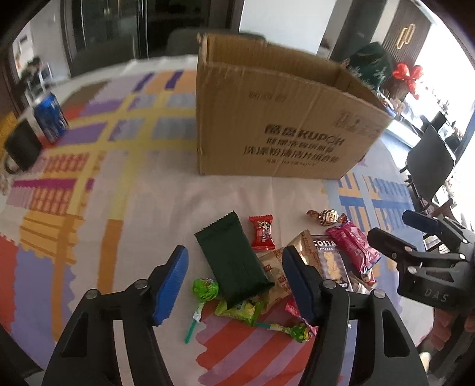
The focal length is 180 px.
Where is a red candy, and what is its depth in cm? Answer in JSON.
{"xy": [263, 241], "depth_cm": 19.4}
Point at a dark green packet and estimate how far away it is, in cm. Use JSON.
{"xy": [238, 271], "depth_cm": 16.3}
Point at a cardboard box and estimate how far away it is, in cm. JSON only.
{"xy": [278, 111], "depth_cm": 14.8}
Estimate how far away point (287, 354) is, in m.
0.143
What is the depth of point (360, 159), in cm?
21.6
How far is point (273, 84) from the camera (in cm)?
12.2
